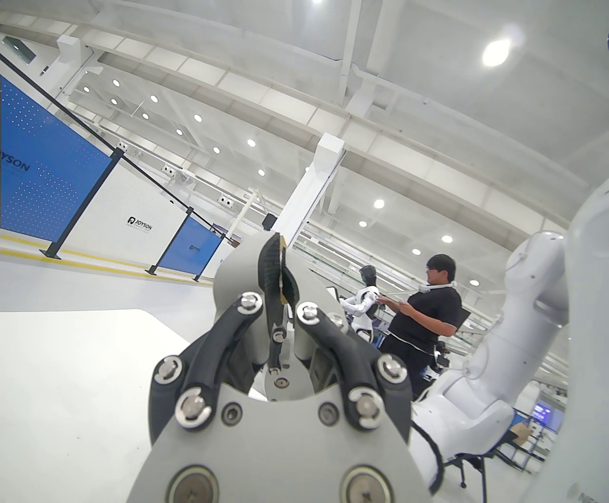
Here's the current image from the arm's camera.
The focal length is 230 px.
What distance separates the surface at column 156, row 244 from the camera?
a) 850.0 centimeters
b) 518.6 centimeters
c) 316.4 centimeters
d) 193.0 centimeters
c
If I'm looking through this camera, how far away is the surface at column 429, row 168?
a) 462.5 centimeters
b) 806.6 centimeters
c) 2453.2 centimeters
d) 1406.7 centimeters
a
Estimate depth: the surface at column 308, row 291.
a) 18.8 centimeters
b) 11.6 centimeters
b
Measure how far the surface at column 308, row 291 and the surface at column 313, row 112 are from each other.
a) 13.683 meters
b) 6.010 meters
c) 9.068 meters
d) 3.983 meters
b
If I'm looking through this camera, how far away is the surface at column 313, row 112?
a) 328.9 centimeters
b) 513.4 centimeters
b
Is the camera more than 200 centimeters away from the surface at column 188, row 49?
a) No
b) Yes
b
